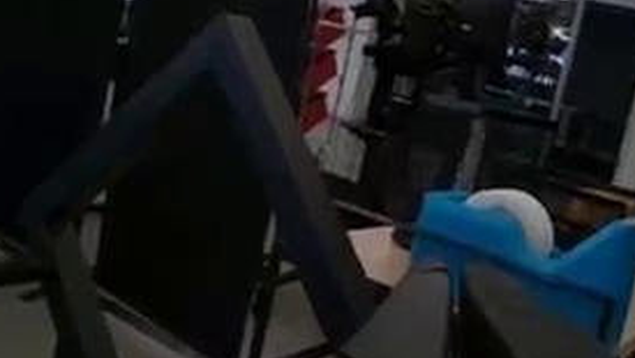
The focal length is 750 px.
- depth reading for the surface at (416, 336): 79 millimeters
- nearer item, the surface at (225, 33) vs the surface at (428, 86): The surface at (225, 33)
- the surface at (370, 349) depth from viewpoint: 76 millimeters
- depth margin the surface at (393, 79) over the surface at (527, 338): 3245 millimeters
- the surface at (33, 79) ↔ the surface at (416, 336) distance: 2661 millimeters
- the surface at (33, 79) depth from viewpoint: 2544 millimeters
